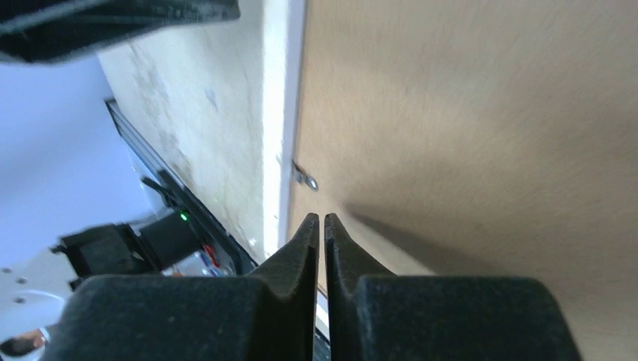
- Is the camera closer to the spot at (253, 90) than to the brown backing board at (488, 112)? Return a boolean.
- False
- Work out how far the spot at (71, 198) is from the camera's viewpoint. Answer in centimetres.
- ~59.2 cm
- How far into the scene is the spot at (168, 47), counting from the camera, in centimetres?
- ~25.2 cm
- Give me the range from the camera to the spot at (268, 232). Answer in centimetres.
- ~22.4 cm
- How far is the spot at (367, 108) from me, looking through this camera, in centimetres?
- ~11.7 cm
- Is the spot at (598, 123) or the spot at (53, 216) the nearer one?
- The spot at (598, 123)
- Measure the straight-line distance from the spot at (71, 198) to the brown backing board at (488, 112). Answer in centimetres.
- ~71.9 cm
